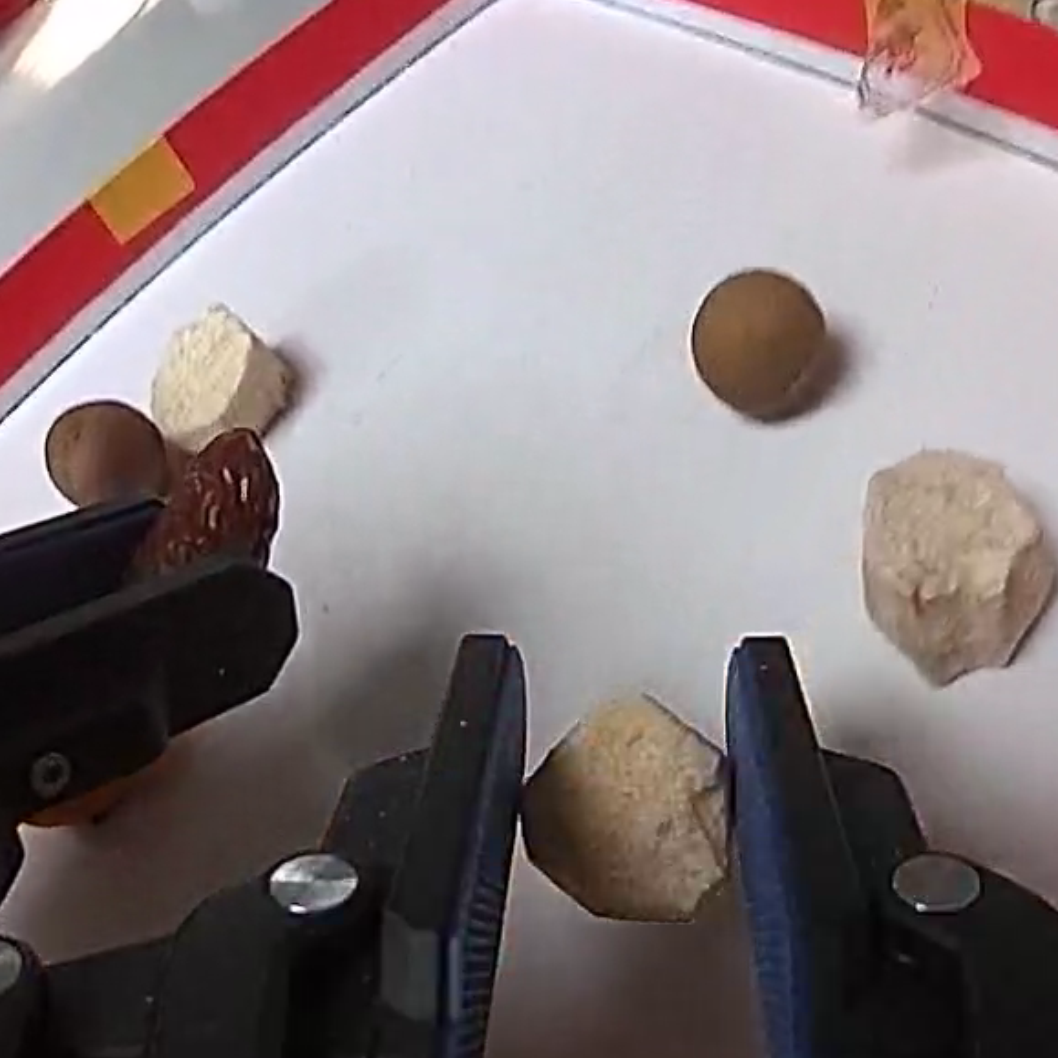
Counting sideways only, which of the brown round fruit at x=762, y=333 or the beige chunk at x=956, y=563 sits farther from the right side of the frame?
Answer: the brown round fruit
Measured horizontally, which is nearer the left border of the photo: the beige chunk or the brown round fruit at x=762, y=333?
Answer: the brown round fruit
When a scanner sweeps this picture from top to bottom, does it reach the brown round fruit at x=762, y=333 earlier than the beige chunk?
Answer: yes
